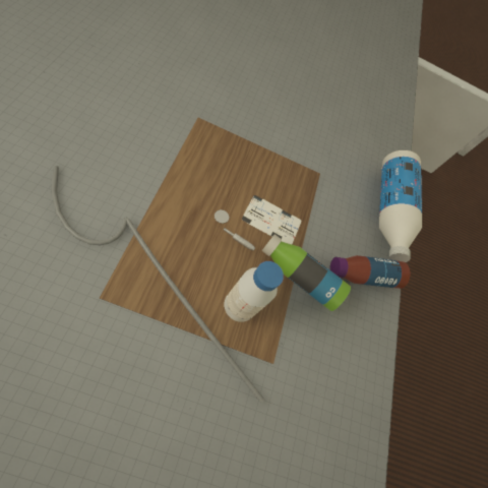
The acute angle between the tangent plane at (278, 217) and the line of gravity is 90°.
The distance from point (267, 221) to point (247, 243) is 6.0 cm.
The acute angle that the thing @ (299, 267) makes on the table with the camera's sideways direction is 35°.
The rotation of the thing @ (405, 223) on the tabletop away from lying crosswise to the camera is 76°.
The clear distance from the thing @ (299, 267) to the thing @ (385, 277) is 0.5 cm.
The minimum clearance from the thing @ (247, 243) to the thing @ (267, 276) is 6.1 cm.
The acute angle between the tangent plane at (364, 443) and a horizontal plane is 0°.
